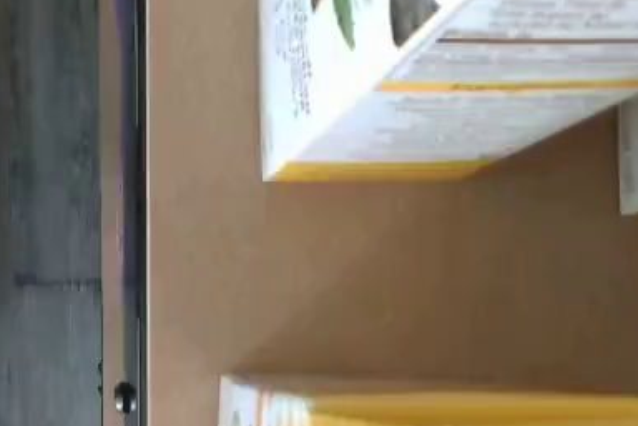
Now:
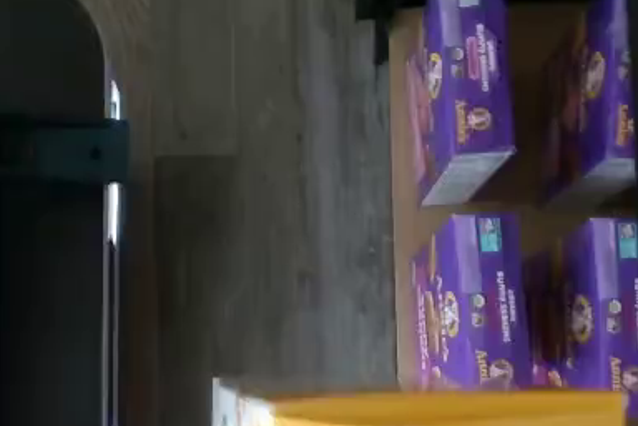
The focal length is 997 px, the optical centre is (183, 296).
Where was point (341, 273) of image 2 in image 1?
[54, 164]
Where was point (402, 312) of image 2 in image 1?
[107, 201]
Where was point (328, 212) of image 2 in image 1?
[41, 100]
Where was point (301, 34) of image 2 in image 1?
out of view
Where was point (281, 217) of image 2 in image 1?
out of view
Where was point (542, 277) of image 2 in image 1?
hidden
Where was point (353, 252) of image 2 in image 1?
[66, 142]
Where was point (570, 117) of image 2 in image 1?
hidden
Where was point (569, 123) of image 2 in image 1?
hidden
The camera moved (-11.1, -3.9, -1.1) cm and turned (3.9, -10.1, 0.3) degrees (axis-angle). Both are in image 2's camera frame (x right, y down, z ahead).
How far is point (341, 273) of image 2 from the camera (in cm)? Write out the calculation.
In image 1: (54, 164)
Lens distortion: small
With the camera's turn undone = (54, 164) rotated by (-3.9, 10.1, -0.3) degrees = (230, 234)
Disparity in x = 230 - 341 = -111 px
Pixels from centre = 230 - 183 = 47 px
Depth = (focal length * move right - pixels from centre * move ahead) / disparity = (997 * (-11.1) - 47 * (-1.1)) / (-111) = (-11066.7 - (-51.7)) / (-111) = -11015 / (-111) = 99.2 cm
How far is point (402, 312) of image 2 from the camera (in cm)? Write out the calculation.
In image 1: (107, 201)
Lens distortion: small
With the camera's turn undone = (107, 201) rotated by (-3.9, 10.1, -0.3) degrees = (283, 269)
Disparity in x = 283 - 402 = -119 px
Pixels from centre = 283 - 183 = 100 px
Depth = (focal length * move right - pixels from centre * move ahead) / disparity = (997 * (-11.1) - 100 * (-1.1)) / (-119) = (-11066.7 - (-110)) / (-119) = -10956.7 / (-119) = 92.1 cm
